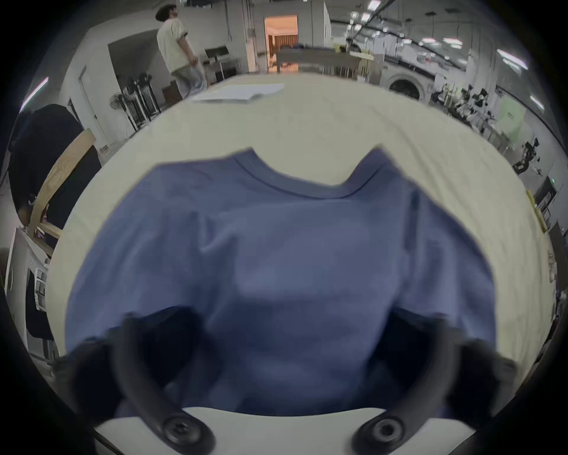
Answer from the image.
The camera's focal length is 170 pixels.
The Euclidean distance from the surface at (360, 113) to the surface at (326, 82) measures 8 inches.
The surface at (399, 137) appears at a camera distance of 7 inches.
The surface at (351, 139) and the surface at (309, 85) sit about 9 inches from each other.
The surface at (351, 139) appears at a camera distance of 6 inches.
